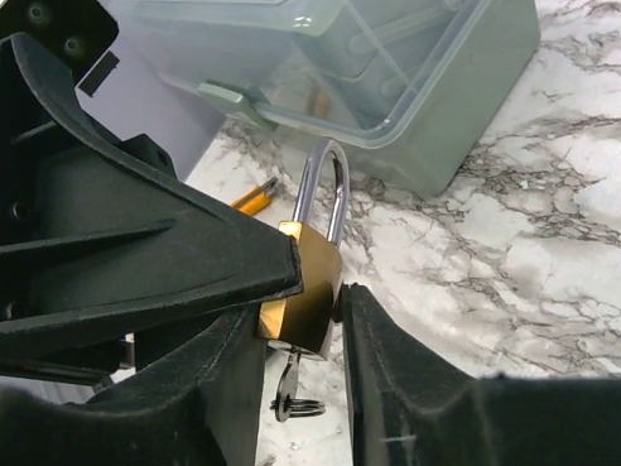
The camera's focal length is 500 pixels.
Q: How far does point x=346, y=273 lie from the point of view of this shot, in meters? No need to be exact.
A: I'd estimate 0.47 m.
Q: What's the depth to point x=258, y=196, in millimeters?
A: 579 mm.
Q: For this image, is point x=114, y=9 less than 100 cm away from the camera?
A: Yes.
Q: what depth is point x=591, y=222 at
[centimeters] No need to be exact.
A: 35 cm, roughly.
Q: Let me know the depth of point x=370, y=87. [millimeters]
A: Roughly 344 mm.
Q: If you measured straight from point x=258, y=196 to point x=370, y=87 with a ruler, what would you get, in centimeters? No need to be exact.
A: Somewhere around 26 cm.
